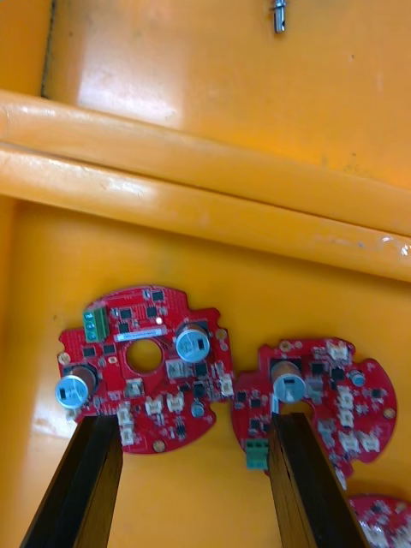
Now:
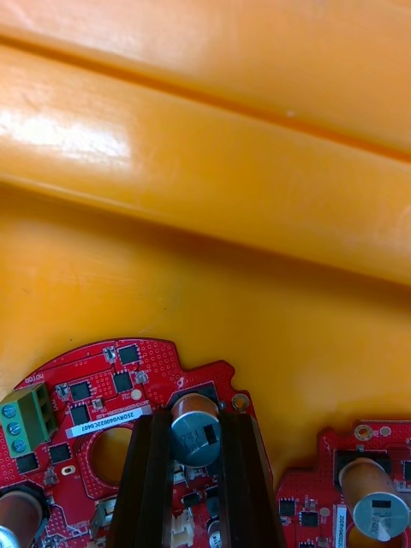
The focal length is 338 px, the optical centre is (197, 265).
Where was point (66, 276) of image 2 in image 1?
[99, 254]
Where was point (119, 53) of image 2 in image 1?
[133, 167]
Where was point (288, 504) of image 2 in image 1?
[242, 395]
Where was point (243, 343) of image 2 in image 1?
[208, 293]
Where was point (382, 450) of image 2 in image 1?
[297, 357]
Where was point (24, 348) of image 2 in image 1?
[74, 300]
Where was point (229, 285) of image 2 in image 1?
[197, 257]
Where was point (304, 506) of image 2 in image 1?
[252, 395]
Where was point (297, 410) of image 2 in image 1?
[244, 334]
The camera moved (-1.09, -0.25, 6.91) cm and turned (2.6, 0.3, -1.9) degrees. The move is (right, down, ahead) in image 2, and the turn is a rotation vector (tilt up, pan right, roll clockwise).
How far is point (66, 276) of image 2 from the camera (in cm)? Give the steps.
Match in image 1: (99, 254)
Lens distortion: small
With the camera's turn undone = (99, 254) rotated by (-2.6, -0.3, 1.9) degrees = (97, 266)
Disparity in x = 97 - 66 = 31 px
Pixels from centre = 97 - 197 = -100 px
Depth = (focal length · move right - pixels from centre · move ahead) / disparity = (338 · (-1.09) - (-100) · 6.91) / 31 = (-368.42 - (-691)) / 31 = 322.58 / 31 = 10.4 cm
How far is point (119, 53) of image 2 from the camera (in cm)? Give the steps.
Match in image 1: (133, 167)
Lens distortion: small
With the camera's turn undone = (133, 167) rotated by (-2.6, -0.3, 1.9) degrees = (135, 181)
Disparity in y = 181 - 53 = 128 px
Pixels from centre = 181 - 265 = -84 px
Depth = (focal length · move down - pixels from centre · move ahead) / disparity = (338 · (-0.25) - (-84) · 6.91) / 128 = (-84.5 - (-580.44)) / 128 = 495.94 / 128 = 3.9 cm
